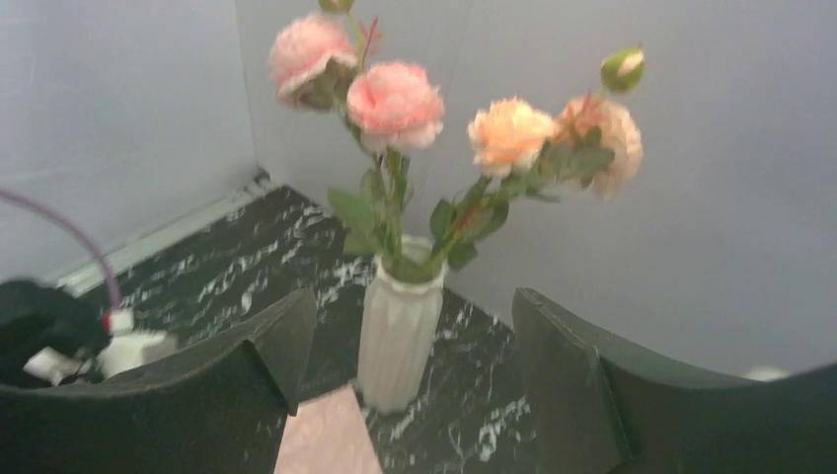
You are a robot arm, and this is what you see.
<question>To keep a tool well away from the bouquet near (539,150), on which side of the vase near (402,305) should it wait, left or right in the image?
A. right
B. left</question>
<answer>B</answer>
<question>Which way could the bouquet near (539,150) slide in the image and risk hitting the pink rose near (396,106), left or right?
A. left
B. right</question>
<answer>A</answer>
